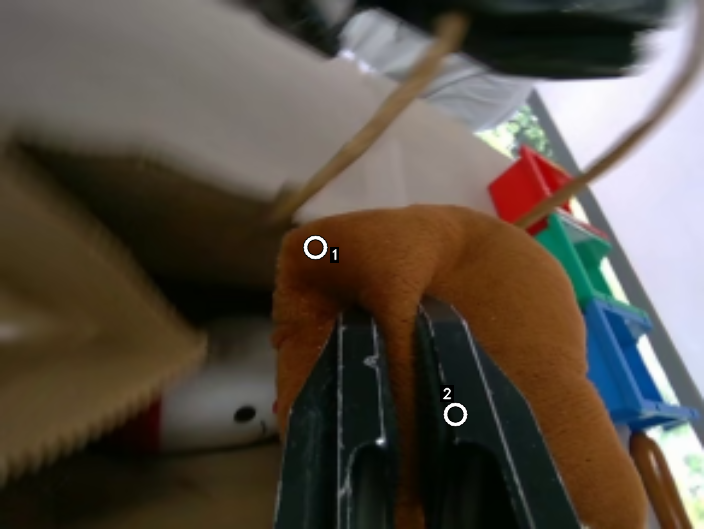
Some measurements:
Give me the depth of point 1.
10.4 centimetres.
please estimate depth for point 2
6.1 centimetres.
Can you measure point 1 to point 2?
5.5 centimetres.
